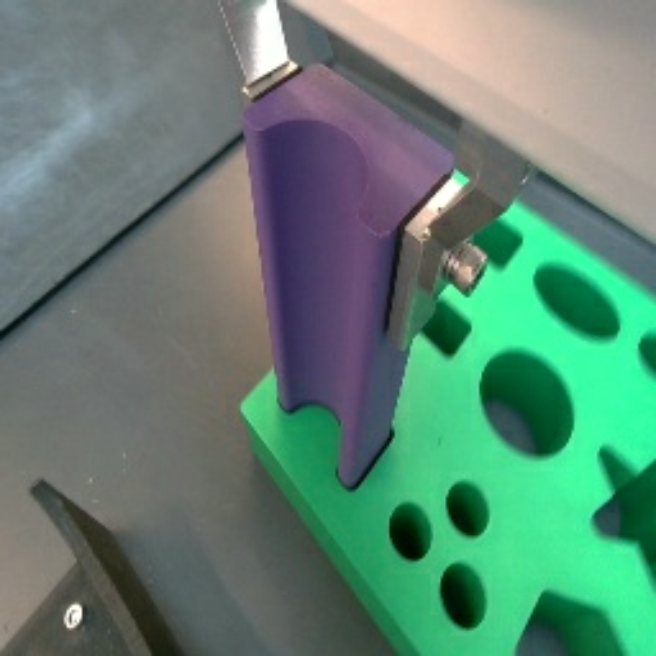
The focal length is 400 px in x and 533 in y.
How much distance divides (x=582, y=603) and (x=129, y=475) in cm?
27.1

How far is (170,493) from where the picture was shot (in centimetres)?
26.7

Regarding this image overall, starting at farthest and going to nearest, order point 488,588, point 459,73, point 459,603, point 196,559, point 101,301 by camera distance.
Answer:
point 101,301, point 196,559, point 459,603, point 488,588, point 459,73

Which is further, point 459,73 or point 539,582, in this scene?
point 539,582

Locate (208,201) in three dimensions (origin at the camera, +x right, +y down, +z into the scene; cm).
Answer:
(-10.8, -9.2, 38.7)

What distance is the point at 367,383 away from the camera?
150mm

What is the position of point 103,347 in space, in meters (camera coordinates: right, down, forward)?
(-0.174, 0.012, 0.319)

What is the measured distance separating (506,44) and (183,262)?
1.069 feet

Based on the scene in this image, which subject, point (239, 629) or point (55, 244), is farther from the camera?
point (55, 244)

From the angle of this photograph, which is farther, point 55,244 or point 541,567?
point 55,244

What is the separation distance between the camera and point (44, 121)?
13.31 inches

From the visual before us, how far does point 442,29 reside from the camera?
7.4cm

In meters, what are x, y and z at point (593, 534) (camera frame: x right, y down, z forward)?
(0.138, 0.078, 0.200)

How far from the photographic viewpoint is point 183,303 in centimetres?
33.5

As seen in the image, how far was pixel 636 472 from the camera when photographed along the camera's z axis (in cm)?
21.3

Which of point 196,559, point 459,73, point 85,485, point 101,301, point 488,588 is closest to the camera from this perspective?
point 459,73

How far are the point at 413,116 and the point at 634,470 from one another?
31.6 centimetres

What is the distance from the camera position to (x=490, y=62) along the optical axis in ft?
0.23

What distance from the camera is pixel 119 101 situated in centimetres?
36.7

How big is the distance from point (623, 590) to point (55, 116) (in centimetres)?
46.5

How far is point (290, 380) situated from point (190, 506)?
108 mm

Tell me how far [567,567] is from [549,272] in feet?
0.50

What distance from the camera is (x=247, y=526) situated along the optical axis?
256 mm
